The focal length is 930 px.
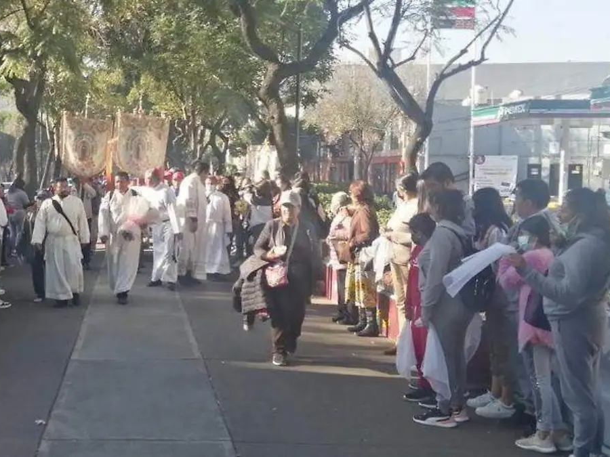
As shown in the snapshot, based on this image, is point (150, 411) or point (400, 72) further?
point (400, 72)

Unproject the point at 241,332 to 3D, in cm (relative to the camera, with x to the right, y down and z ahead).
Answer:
(-72, 119, 1056)

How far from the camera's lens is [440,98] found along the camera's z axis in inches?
2227

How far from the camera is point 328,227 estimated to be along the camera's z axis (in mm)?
12812

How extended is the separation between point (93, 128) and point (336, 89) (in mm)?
29507

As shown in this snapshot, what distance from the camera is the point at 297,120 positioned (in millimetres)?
20051

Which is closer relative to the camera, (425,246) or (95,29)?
(425,246)

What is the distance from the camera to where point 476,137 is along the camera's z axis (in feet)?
159

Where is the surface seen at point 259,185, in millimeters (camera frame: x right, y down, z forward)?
(-776, -746, 16015)

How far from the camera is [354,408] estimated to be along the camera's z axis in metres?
7.39

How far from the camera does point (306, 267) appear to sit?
29.3 ft

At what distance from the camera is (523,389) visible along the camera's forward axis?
700 cm

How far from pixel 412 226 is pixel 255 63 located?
17.5m

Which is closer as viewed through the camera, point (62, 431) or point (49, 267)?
point (62, 431)

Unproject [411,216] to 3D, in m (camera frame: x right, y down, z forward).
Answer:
(0.97, -0.11, 8.59)

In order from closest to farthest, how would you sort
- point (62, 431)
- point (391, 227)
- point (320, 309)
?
point (62, 431), point (391, 227), point (320, 309)

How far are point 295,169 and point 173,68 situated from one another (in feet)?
38.4

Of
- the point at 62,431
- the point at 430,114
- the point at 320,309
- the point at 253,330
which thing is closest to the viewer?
the point at 62,431

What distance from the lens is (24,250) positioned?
14301 millimetres

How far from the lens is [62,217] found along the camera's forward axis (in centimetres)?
1226

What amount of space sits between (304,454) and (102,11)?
18.6 meters

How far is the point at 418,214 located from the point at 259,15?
30.1ft

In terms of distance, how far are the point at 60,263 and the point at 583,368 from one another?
26.5ft
